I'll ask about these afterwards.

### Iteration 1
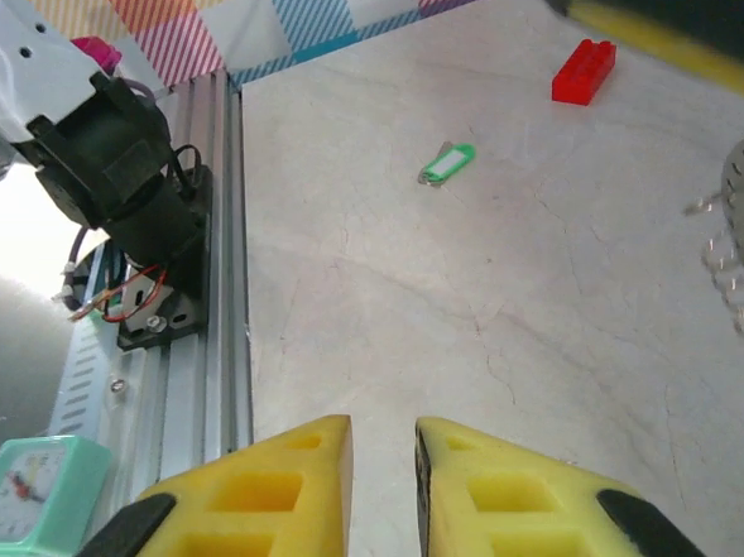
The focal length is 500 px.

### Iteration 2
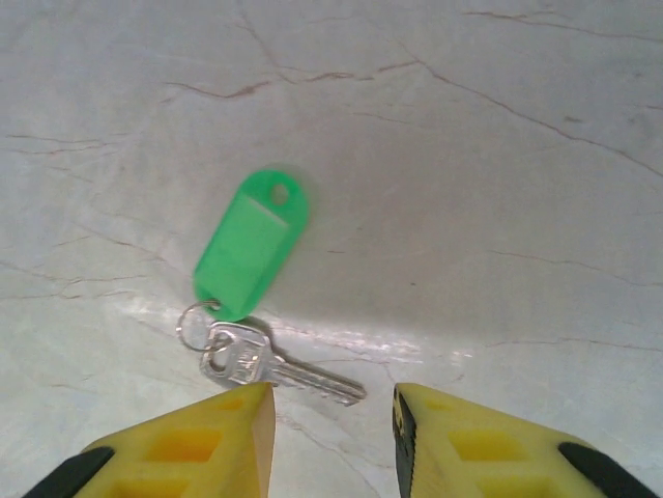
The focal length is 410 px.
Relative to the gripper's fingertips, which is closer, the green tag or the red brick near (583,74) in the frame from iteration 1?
green tag
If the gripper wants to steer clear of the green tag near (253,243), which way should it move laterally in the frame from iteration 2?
right
